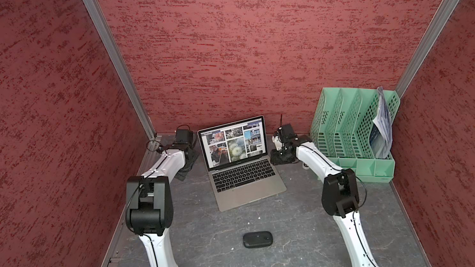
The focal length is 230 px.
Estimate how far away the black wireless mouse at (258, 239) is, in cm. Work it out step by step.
Opposite edges: (243, 239), (273, 239)
Real size ≈ 11.3 cm
Size in pixels = 273 - 243 = 30 px
Distance from the camera = focal length × real size / size in pixels = 230 × 11.3 / 30 = 86.6 cm
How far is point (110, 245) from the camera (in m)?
0.914
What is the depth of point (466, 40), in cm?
73.2
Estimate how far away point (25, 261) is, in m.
0.575
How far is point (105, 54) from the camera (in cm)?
88.6
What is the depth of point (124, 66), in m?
0.958
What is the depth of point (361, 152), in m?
1.151
